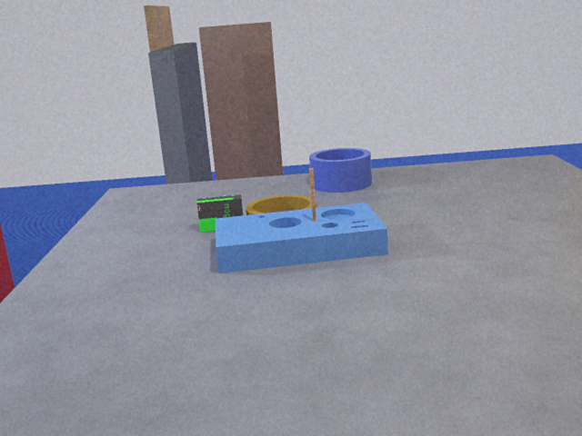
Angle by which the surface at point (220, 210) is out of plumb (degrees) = 0
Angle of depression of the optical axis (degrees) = 18
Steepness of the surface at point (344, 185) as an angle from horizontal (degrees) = 90
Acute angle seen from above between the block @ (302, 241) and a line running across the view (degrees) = 7
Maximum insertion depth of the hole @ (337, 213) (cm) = 0.7
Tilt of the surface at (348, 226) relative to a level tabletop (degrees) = 1
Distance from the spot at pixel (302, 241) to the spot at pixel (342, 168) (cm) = 28.5
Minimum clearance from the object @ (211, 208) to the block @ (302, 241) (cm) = 4.4
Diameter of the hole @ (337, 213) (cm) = 4.1
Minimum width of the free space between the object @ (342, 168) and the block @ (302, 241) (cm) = 16.5
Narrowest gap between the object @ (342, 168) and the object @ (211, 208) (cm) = 17.3
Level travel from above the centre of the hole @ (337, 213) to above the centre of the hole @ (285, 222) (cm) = 6.5
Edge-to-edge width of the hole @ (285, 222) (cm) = 3.9
